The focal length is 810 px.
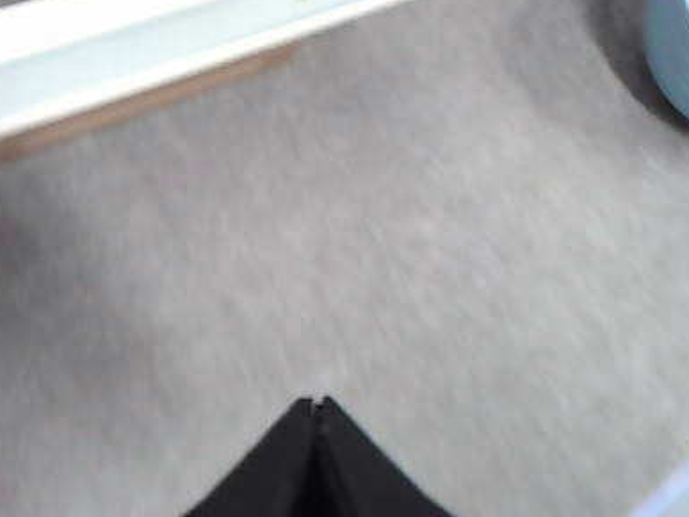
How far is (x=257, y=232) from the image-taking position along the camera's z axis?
314 millimetres

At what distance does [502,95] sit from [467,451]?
0.552 ft

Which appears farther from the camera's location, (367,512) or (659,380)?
(659,380)

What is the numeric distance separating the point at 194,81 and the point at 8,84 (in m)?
0.085

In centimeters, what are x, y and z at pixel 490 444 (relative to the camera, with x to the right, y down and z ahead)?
(5.7, 7.2, 31.7)

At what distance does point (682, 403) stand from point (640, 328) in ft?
0.117

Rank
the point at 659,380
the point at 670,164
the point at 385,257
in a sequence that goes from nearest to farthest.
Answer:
the point at 385,257
the point at 659,380
the point at 670,164

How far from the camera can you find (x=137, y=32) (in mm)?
282

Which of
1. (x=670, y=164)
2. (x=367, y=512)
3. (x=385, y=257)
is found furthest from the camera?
(x=670, y=164)

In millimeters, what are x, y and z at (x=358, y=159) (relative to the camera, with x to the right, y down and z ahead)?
(6, -42, 343)

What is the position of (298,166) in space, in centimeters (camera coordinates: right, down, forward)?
(-1.9, -3.8, 33.1)

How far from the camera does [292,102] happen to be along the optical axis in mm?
342

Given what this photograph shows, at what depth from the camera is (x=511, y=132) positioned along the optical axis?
0.377m

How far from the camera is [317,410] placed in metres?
0.125

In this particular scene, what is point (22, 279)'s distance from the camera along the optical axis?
0.278m

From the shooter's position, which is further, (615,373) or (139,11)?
(615,373)

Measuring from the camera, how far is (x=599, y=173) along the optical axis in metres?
0.386

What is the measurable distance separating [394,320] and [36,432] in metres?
0.139

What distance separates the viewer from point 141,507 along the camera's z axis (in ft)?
0.872

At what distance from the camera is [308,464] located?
0.108 meters

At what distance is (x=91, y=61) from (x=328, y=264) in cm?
11.6

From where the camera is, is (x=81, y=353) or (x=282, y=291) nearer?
(x=81, y=353)

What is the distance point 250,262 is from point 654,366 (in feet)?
0.598
